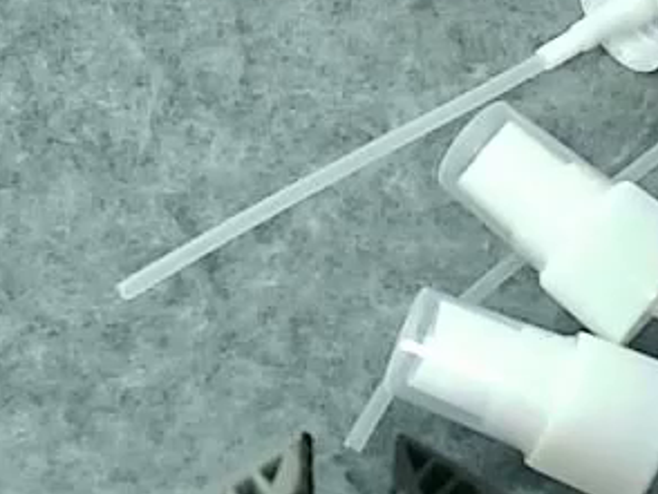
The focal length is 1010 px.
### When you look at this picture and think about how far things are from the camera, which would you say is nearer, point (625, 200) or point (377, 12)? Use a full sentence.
Checking point (625, 200) against point (377, 12), the one with less depth is point (625, 200).

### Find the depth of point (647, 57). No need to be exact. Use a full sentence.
Point (647, 57) lies at roughly 18 cm from the camera.

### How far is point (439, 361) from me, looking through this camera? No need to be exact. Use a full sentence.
In camera coordinates, point (439, 361) has a depth of 14 cm.

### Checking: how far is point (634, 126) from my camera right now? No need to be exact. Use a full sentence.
The photo places point (634, 126) at a depth of 18 cm.

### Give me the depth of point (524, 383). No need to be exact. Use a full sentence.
The estimated depth of point (524, 383) from the camera is 14 cm.

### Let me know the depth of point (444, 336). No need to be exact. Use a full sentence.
The estimated depth of point (444, 336) from the camera is 14 cm.

